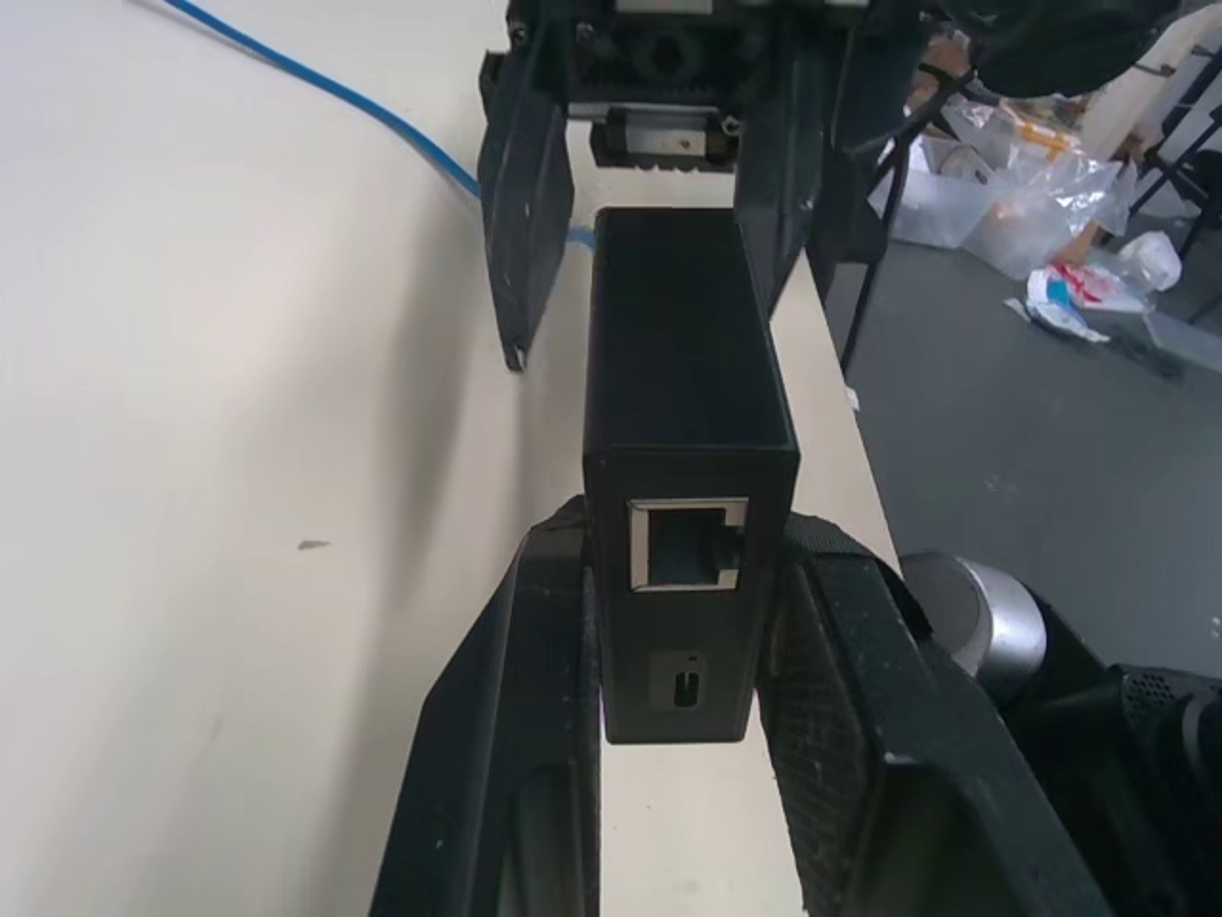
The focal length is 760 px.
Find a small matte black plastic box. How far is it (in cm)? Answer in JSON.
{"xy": [686, 373], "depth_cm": 7.9}
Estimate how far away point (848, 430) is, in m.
0.262
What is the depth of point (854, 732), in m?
0.060
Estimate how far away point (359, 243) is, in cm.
26.9
